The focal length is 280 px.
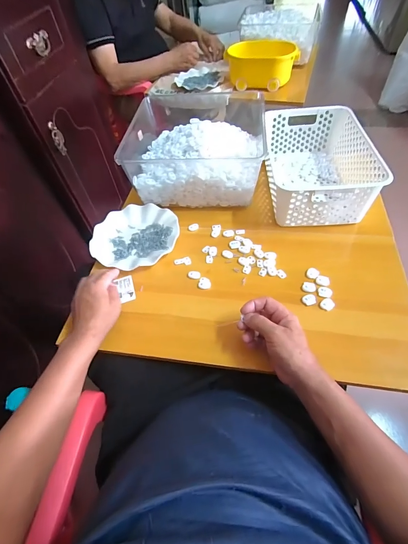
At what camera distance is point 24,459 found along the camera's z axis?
319 mm

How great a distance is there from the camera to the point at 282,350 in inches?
14.51

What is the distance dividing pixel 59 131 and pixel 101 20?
61.3 cm

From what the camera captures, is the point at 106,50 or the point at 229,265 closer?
the point at 229,265

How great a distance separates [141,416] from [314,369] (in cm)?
27.9

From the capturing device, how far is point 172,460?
29.8 cm

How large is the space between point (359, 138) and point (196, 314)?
50.6 centimetres

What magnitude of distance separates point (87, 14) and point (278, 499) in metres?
1.46

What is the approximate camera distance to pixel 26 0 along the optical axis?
65.5 cm

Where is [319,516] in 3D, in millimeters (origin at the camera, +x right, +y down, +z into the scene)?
(103, 218, 252)

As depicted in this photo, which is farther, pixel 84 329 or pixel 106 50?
pixel 106 50

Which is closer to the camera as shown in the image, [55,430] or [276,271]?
[55,430]

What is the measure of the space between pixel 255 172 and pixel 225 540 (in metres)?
0.59

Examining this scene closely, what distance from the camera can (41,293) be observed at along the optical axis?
0.82 m

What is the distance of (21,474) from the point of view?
310 millimetres

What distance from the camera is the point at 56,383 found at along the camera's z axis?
15.20 inches

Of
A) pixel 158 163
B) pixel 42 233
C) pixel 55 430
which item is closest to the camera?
pixel 55 430

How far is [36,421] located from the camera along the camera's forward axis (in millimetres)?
346

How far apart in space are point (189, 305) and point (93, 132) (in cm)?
80.1

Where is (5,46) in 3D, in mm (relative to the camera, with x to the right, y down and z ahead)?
(-431, -490, 615)

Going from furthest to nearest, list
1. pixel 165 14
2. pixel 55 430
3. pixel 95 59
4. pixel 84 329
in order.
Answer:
pixel 165 14
pixel 95 59
pixel 84 329
pixel 55 430

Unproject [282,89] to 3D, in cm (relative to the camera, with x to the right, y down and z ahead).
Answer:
(27.1, -62.9, 97.3)

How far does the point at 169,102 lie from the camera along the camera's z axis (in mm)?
1087
